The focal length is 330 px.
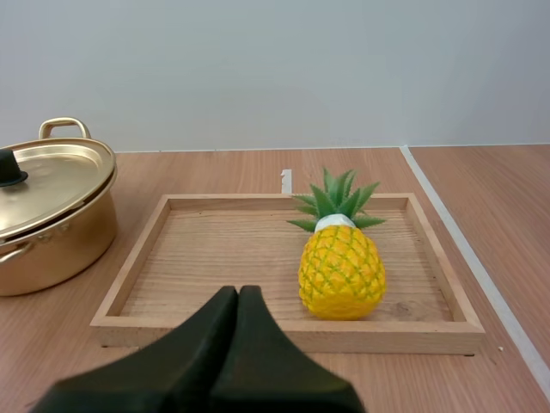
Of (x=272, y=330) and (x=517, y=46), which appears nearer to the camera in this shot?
(x=272, y=330)

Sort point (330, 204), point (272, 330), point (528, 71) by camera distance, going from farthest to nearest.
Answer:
point (528, 71), point (330, 204), point (272, 330)

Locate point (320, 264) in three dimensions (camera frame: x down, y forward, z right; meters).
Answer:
(0.035, 0.213, 0.027)

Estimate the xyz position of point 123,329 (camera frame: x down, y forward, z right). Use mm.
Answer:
(81, 225, -104)

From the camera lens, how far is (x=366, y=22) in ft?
1.22

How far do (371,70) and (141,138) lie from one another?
32.6 centimetres

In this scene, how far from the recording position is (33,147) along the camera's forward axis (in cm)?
33.6

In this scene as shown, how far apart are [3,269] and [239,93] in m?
0.31

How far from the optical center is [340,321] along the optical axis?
8.58 inches

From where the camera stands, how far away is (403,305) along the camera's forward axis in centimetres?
24.6

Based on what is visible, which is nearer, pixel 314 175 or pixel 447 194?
pixel 447 194

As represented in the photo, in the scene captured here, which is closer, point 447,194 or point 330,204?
point 330,204

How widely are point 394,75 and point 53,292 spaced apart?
42.9 cm

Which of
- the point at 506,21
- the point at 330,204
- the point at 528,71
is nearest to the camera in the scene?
the point at 330,204

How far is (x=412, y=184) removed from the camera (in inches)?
15.41

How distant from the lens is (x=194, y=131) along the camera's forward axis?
0.47 meters

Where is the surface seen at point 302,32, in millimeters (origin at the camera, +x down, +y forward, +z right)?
(-205, 381, 29)

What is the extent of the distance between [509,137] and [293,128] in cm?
29.8

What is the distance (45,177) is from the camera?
0.29m

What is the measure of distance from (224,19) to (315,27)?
104 mm

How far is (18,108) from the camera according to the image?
0.45 m

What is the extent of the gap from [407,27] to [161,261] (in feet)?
1.20

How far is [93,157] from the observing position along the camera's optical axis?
0.32 metres
